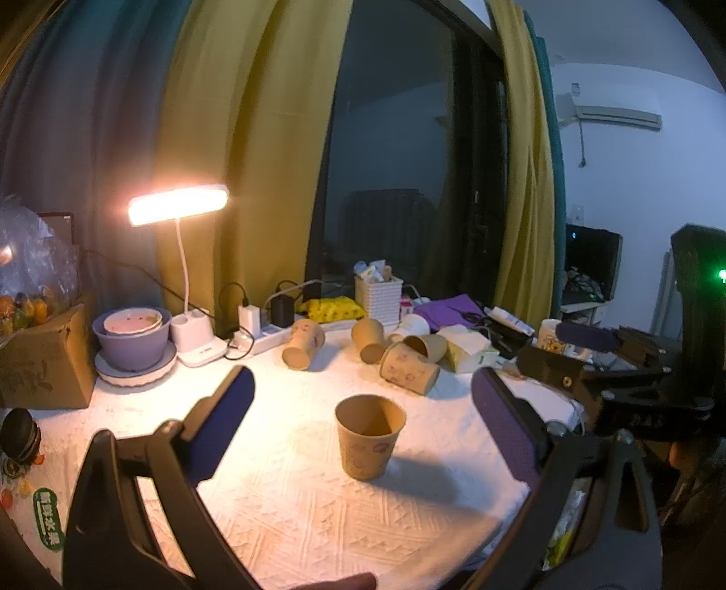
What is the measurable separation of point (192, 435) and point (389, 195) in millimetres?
936

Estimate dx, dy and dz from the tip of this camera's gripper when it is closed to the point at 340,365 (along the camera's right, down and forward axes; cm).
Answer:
(-3.6, 10.0, 38.3)

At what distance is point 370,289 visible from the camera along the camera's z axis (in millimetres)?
669

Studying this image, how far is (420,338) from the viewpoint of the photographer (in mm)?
478

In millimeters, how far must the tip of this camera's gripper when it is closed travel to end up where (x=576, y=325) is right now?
183

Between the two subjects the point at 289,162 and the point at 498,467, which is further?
the point at 289,162

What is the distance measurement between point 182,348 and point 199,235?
0.217m

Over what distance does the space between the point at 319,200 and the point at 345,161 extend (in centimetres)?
18.5

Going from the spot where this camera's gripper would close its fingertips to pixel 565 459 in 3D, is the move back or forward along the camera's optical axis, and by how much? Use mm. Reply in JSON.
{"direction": "back", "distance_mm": 81}

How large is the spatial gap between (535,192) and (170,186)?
1315 millimetres

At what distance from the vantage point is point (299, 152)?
0.522m

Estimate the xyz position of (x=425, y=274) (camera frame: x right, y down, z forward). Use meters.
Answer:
(0.281, -0.084, 1.175)

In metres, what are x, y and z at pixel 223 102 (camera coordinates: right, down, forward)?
(-0.252, -0.352, 0.375)

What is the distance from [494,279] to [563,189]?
0.570 meters

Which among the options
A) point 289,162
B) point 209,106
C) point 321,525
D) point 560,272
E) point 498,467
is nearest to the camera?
point 321,525

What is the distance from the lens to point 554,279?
1.040 m

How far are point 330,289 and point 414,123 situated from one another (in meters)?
0.744

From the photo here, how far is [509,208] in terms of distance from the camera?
3.447ft

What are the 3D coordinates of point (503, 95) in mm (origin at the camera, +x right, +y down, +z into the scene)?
(702, -972, 965)

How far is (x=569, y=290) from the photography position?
4.233ft

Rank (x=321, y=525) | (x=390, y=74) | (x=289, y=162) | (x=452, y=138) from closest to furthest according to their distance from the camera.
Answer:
(x=321, y=525) < (x=289, y=162) < (x=390, y=74) < (x=452, y=138)

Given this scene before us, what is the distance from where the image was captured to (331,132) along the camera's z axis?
648 mm

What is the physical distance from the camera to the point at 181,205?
0.317m

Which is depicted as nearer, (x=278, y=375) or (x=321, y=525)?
(x=321, y=525)

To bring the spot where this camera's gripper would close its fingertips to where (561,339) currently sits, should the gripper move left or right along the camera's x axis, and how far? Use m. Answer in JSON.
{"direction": "right", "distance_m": 0.170}

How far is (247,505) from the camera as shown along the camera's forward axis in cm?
20.1
